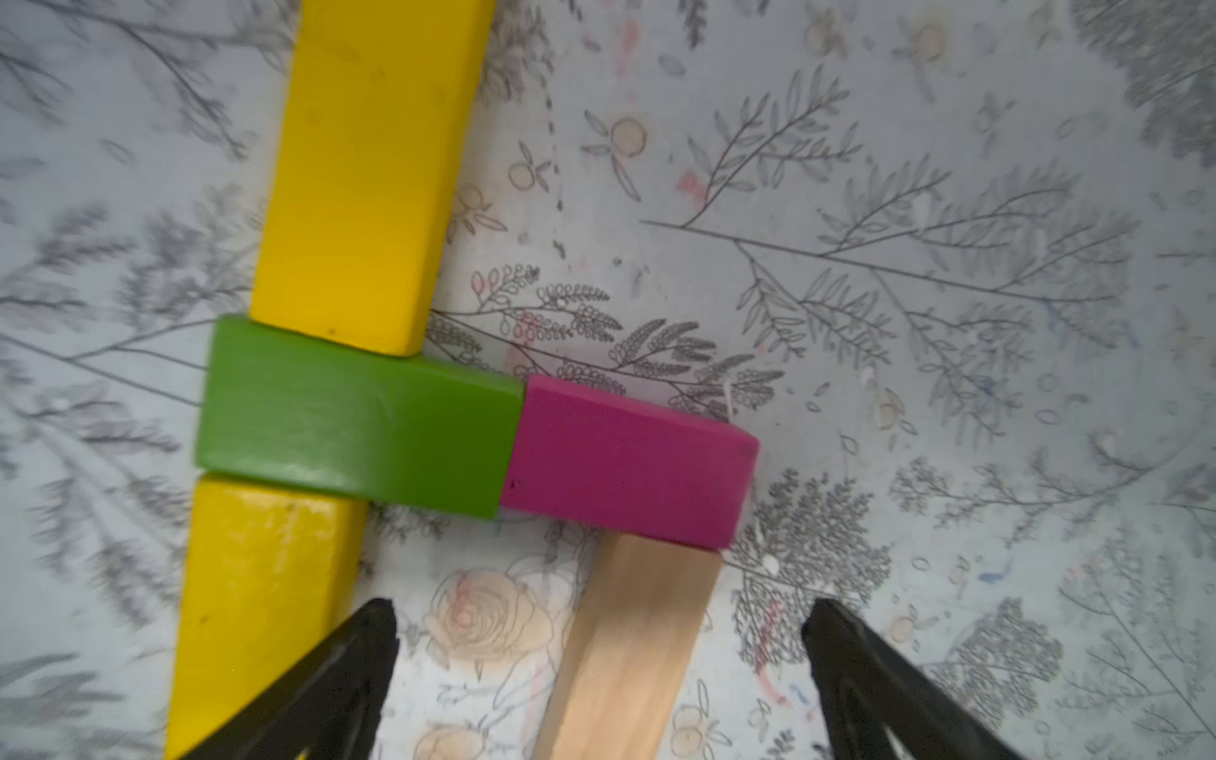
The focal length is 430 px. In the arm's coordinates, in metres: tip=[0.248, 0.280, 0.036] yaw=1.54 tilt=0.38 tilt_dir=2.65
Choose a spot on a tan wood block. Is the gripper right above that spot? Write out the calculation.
Tan wood block: pixel (633, 645)
Going straight down, the gripper lands at: (594, 581)
Gap right in the image ≈ 0.010 m
Gap up in the image ≈ -0.017 m
Image right, in the arm's axes = (cos(yaw), sin(yaw)) = (cos(1.54), sin(1.54)) = (0.031, 1.000)
Image up, in the arm's axes = (-sin(yaw), cos(yaw)) = (-1.000, 0.031)
Move = gap right * image right + gap up * image up = 0.010 * (0.031, 1.000) + (-0.017) * (-1.000, 0.031) = (0.017, 0.009) m
New position = tip + move = (0.248, 0.280) + (0.017, 0.009) = (0.265, 0.289) m
Distance to move = sqrt(0.017^2 + 0.009^2) = 0.019 m
Lined up (within 0.02 m)? 0.019 < 0.02, so yes
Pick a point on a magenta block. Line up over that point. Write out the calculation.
Magenta block: pixel (633, 461)
Going straight down, the gripper lands at: (594, 581)
Gap right in the image ≈ 0.008 m
Gap up in the image ≈ 0.031 m
Image right, in the arm's axes = (cos(yaw), sin(yaw)) = (cos(1.54), sin(1.54)) = (0.031, 1.000)
Image up, in the arm's axes = (-sin(yaw), cos(yaw)) = (-1.000, 0.031)
Move = gap right * image right + gap up * image up = 0.008 * (0.031, 1.000) + 0.031 * (-1.000, 0.031) = (-0.031, 0.009) m
New position = tip + move = (0.248, 0.280) + (-0.031, 0.009) = (0.217, 0.289) m
Distance to move = sqrt((-0.031)^2 + 0.009^2) = 0.032 m
Lined up before the move (within 0.02 m)? 0.032 >= 0.02, so no
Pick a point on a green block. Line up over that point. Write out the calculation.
Green block: pixel (354, 414)
Going straight down, the gripper lands at: (594, 581)
Gap right in the image ≈ -0.052 m
Gap up in the image ≈ 0.044 m
Image right, in the arm's axes = (cos(yaw), sin(yaw)) = (cos(1.54), sin(1.54)) = (0.031, 1.000)
Image up, in the arm's axes = (-sin(yaw), cos(yaw)) = (-1.000, 0.031)
Move = gap right * image right + gap up * image up = -0.052 * (0.031, 1.000) + 0.044 * (-1.000, 0.031) = (-0.046, -0.051) m
New position = tip + move = (0.248, 0.280) + (-0.046, -0.051) = (0.202, 0.229) m
Distance to move = sqrt((-0.046)^2 + (-0.051)^2) = 0.069 m
Lined up before the move (within 0.02 m)? 0.069 >= 0.02, so no
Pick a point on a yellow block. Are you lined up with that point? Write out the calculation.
Yellow block: pixel (367, 177)
Going straight down, the gripper lands at: (594, 581)
Gap right in the image ≈ -0.047 m
Gap up in the image ≈ 0.088 m
Image right, in the arm's axes = (cos(yaw), sin(yaw)) = (cos(1.54), sin(1.54)) = (0.031, 1.000)
Image up, in the arm's axes = (-sin(yaw), cos(yaw)) = (-1.000, 0.031)
Move = gap right * image right + gap up * image up = -0.047 * (0.031, 1.000) + 0.088 * (-1.000, 0.031) = (-0.089, -0.044) m
New position = tip + move = (0.248, 0.280) + (-0.089, -0.044) = (0.159, 0.236) m
Distance to move = sqrt((-0.089)^2 + (-0.044)^2) = 0.099 m
Lined up (within 0.02 m)? 0.099 >= 0.02, so no
